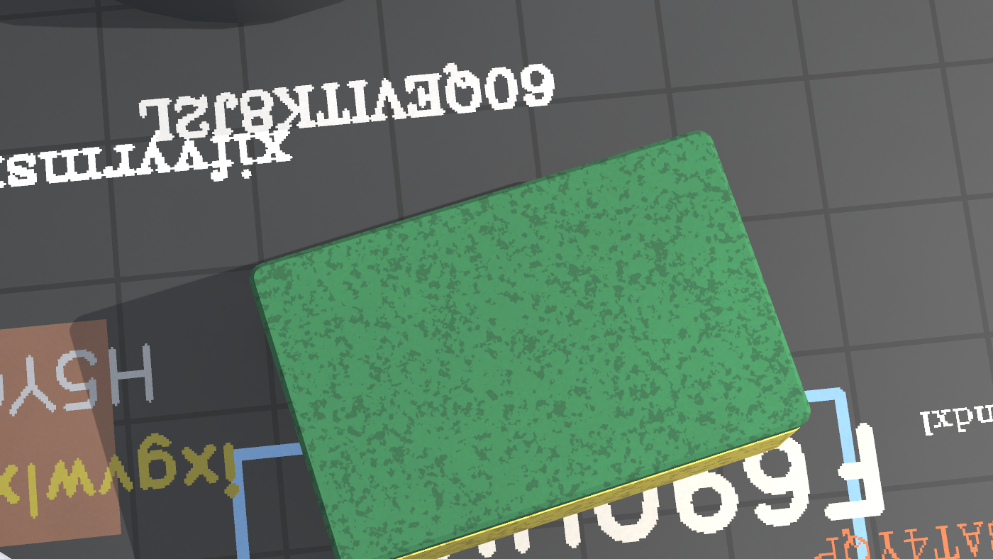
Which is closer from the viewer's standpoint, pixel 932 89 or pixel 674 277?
pixel 674 277

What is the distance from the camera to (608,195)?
42.4 cm

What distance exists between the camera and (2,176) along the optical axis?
1.489ft

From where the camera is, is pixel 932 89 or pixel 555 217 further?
pixel 932 89

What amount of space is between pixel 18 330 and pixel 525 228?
11.3 centimetres

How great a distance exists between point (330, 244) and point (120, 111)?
0.228 feet

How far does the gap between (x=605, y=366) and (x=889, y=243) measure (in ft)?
0.267

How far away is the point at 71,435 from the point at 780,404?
0.148 metres

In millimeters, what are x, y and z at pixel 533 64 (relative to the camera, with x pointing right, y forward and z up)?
(8, 465, 48)

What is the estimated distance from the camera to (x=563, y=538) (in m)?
0.441

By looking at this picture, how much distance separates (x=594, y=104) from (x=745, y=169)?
0.036 meters

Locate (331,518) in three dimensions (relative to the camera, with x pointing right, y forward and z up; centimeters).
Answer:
(-3.2, 40.6, -4.6)

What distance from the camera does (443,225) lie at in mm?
421

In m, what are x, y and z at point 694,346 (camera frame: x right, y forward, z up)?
(0.039, 0.417, -0.013)

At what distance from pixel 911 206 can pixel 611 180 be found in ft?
0.253

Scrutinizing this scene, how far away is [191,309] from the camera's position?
449 millimetres

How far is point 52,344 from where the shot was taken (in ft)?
1.463

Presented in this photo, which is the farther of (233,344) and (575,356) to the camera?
(233,344)

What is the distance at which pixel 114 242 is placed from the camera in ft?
1.481

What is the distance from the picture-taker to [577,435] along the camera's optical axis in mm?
412

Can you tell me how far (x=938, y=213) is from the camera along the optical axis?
460 millimetres
